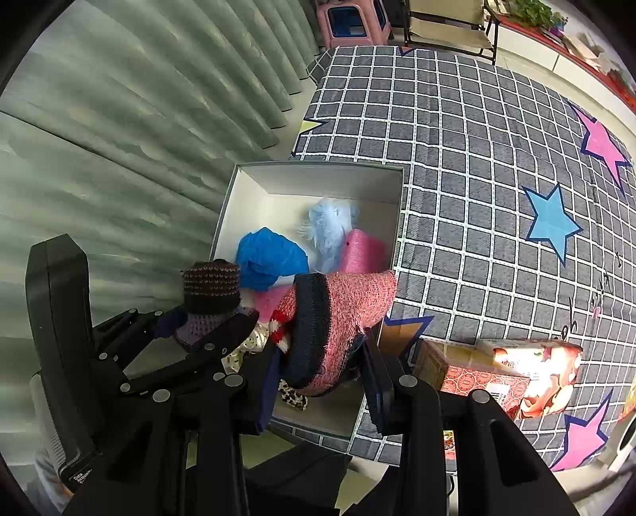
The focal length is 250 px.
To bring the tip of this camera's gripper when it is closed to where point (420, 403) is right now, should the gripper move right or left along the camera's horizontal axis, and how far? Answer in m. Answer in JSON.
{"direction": "right", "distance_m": 0.030}

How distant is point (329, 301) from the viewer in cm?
10.6

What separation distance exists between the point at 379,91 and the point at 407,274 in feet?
1.05

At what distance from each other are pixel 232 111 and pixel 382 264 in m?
0.86

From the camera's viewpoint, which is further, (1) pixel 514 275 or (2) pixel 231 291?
(1) pixel 514 275

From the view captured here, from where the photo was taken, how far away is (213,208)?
0.81 metres

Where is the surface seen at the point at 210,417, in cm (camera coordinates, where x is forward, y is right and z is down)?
(5.6, -3.1, 4.2)

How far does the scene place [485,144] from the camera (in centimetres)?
27.6

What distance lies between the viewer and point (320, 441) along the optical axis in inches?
11.23

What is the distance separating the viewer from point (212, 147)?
71.2 centimetres

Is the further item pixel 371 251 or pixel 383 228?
pixel 383 228

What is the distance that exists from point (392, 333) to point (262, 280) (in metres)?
0.18

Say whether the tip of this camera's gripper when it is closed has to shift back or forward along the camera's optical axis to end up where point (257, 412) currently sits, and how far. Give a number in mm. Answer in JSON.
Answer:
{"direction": "back", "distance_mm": 65}

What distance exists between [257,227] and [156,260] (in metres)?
0.54

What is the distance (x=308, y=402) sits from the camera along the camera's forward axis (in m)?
0.27

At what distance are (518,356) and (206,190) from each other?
90.2 centimetres

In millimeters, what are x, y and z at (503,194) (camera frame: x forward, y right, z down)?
(267, 263, -111)

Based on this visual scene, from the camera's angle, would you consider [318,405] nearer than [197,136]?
Yes

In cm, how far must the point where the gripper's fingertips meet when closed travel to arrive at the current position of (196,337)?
9.4

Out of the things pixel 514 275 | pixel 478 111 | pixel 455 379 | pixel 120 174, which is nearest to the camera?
pixel 455 379

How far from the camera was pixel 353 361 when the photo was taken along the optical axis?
0.344ft

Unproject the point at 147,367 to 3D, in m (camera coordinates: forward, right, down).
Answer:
(0.641, -0.597, 0.331)

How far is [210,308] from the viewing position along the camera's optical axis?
0.531 feet

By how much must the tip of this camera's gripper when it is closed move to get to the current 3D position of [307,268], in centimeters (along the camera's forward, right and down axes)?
(19.2, -1.8, -4.0)

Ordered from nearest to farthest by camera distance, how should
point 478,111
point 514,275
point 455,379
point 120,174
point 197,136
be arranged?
1. point 455,379
2. point 514,275
3. point 478,111
4. point 120,174
5. point 197,136

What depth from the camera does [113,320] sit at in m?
0.14

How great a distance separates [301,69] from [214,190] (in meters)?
0.84
